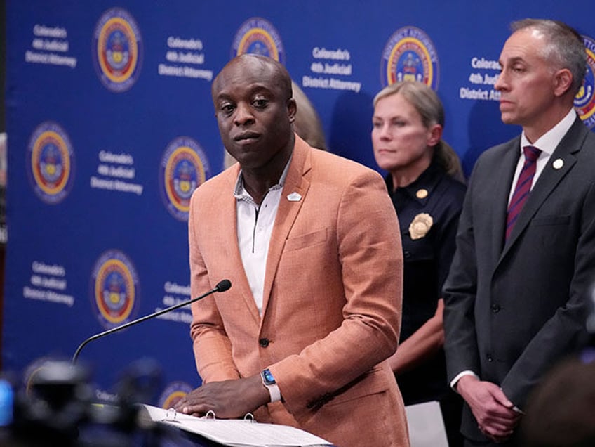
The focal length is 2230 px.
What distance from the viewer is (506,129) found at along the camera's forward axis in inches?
353

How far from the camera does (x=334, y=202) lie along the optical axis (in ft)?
19.7

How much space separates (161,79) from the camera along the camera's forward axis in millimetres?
11773

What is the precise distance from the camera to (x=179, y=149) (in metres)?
11.6

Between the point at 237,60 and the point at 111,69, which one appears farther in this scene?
the point at 111,69

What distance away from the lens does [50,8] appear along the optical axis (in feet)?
42.5

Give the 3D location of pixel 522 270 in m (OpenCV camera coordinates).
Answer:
(0.76, 0.16, 7.49)

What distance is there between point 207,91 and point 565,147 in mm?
3997

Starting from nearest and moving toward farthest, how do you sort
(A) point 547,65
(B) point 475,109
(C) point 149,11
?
(A) point 547,65
(B) point 475,109
(C) point 149,11

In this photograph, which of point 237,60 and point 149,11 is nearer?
point 237,60

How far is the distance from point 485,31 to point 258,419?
343 cm

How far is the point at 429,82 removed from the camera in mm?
9469

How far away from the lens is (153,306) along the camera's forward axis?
12.0m

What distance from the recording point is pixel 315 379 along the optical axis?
5805mm

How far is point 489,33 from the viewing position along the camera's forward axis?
9.09m

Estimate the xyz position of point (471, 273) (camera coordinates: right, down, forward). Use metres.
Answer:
(0.63, 0.18, 8.07)

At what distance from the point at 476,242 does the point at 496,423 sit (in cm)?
75

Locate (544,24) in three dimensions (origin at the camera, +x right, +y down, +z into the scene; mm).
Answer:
(870, -700, 7840)

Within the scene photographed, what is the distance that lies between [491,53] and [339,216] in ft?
10.6

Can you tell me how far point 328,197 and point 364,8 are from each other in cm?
407

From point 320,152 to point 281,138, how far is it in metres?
0.28

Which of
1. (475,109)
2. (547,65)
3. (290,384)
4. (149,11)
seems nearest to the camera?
(290,384)
